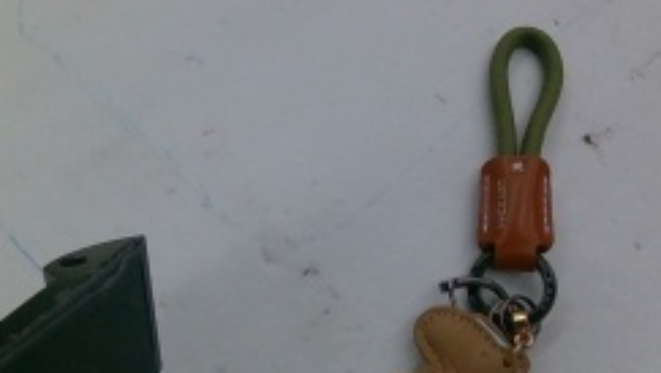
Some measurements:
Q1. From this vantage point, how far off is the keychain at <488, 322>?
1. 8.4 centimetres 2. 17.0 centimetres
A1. 2

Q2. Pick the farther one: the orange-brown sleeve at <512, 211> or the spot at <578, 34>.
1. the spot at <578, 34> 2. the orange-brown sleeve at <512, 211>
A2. 1

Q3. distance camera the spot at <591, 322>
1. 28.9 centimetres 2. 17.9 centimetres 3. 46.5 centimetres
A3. 2

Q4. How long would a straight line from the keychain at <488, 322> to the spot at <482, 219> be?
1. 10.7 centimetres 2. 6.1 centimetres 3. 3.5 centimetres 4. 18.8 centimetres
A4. 3

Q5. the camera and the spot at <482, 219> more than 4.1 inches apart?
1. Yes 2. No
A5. 1

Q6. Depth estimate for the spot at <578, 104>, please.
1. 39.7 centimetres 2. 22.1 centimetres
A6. 2

